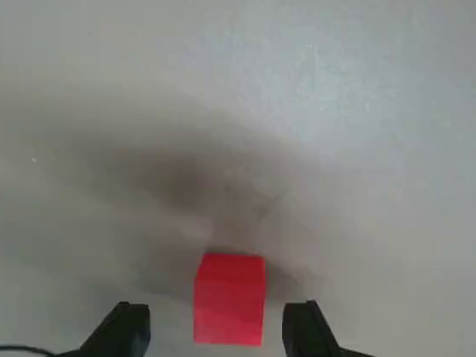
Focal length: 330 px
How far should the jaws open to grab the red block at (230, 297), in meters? 0.035m
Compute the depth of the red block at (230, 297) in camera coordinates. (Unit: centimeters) 16.0cm
